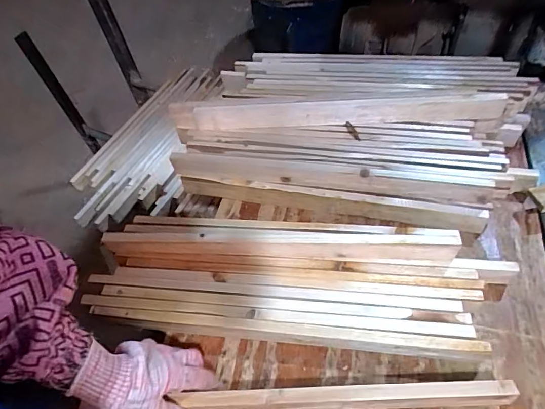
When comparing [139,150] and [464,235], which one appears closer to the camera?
[464,235]

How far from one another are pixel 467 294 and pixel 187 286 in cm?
36.9

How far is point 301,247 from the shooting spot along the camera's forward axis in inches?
20.25

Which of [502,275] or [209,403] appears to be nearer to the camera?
[209,403]

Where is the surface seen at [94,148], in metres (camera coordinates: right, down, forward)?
(-0.564, -0.179, 1.199)

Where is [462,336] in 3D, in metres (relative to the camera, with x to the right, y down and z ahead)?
(0.227, 0.158, 0.451)

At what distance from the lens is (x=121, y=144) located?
3.600 feet

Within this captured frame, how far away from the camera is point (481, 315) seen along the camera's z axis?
50.1 centimetres

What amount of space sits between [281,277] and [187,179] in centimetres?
25.0

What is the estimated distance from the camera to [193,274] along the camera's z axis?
53.4 centimetres

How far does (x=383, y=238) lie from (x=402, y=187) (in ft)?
0.39

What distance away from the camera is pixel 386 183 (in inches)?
22.53

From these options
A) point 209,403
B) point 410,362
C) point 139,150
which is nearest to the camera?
point 209,403

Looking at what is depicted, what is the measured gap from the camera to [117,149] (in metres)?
1.08

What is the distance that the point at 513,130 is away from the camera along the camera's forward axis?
66.5 cm

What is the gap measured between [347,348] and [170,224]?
1.031 ft

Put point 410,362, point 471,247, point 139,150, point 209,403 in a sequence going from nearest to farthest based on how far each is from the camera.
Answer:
point 209,403, point 410,362, point 471,247, point 139,150

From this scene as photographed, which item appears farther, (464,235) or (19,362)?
(464,235)

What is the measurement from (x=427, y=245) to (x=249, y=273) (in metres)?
0.24

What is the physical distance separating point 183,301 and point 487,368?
392 millimetres

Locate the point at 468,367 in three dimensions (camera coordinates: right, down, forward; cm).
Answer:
(24.3, 20.2, 46.9)

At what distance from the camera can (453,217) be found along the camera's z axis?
1.862ft

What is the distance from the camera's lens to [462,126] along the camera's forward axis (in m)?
0.62
